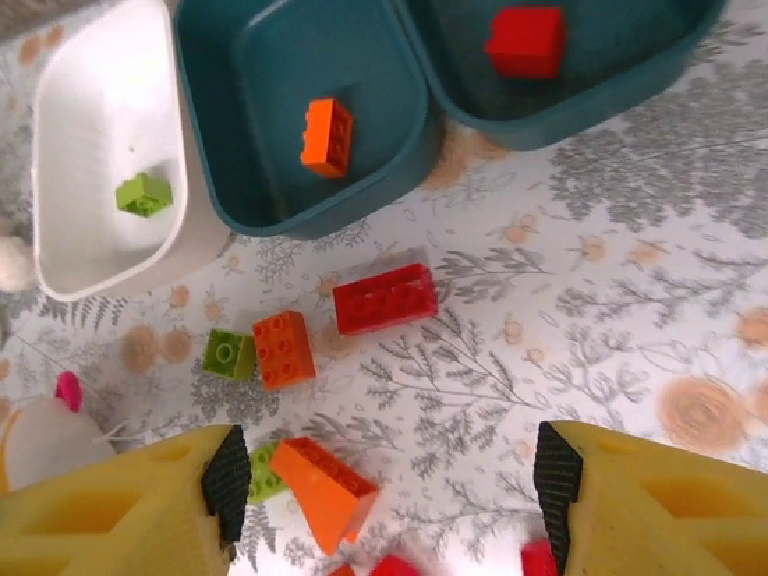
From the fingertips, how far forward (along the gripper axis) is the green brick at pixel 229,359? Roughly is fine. 10 inches.
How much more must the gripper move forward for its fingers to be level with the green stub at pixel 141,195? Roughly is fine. 14 inches.
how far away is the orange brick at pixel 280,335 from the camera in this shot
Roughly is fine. 15 inches.
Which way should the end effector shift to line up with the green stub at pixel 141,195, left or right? Left.
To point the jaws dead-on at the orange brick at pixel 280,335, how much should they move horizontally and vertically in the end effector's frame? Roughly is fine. 3 inches to the left, then 6 inches down.
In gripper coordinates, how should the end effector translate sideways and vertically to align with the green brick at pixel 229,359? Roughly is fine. 4 inches to the left, then 7 inches down.
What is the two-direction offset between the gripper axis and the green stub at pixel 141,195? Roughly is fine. 8 inches to the left, then 3 inches down.
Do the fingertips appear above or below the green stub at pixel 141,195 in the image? Below.
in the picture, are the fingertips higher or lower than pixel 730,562 Higher.
